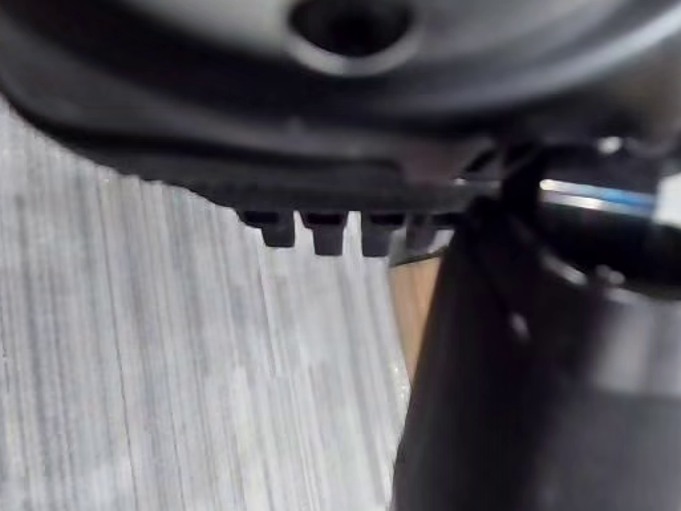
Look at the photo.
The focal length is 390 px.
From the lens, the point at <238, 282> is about 0.853 metres away.
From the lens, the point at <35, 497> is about 0.554 metres away.
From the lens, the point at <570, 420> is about 0.043 metres away.
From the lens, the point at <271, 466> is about 0.828 metres away.
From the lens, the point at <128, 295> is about 0.697 metres away.
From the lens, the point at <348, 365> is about 1.027 metres away.
